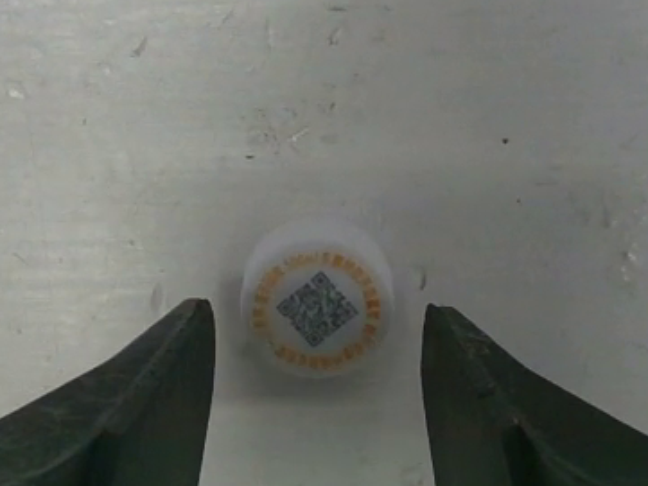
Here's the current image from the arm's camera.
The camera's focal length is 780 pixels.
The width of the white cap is 1.2 inches.
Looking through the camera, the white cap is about 5.9 inches away.
